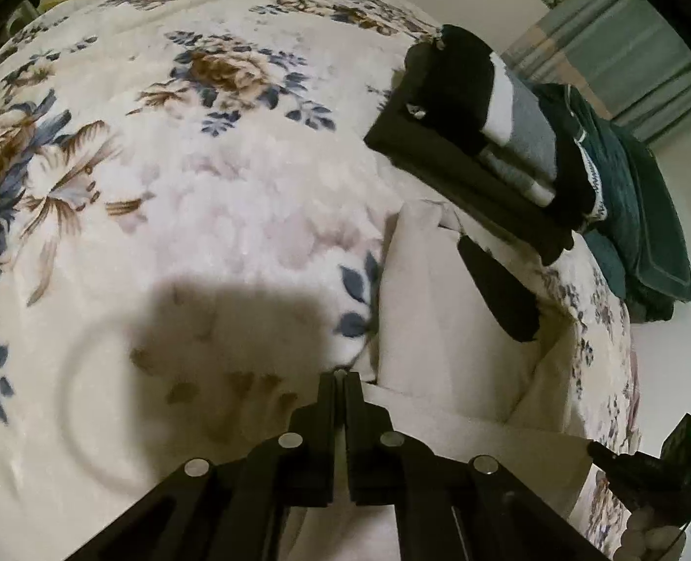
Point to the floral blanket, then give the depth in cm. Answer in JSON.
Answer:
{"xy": [186, 165], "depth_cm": 17.6}

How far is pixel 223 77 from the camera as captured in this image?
21.9 cm

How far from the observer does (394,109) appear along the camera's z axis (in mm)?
269

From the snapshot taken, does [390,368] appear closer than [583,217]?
Yes

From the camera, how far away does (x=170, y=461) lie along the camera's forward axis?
0.112 meters

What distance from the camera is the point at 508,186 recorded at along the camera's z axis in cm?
28.0

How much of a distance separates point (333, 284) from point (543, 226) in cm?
27.4

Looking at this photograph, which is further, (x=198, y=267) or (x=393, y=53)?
(x=393, y=53)

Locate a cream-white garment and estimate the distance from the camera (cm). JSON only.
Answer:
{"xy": [457, 351], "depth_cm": 22.8}

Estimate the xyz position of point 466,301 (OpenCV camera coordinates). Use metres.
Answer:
(0.110, 0.018, 0.255)

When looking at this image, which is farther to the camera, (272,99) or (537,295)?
(537,295)

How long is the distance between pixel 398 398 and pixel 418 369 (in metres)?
0.028

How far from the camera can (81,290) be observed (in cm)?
11.8

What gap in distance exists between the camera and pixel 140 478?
9.8 centimetres

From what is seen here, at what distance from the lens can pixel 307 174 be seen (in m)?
0.224

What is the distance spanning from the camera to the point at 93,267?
0.126 m

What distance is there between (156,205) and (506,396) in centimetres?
32.6

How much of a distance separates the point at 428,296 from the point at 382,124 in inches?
7.10

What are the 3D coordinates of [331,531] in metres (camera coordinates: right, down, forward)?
(-0.006, 0.133, 0.118)
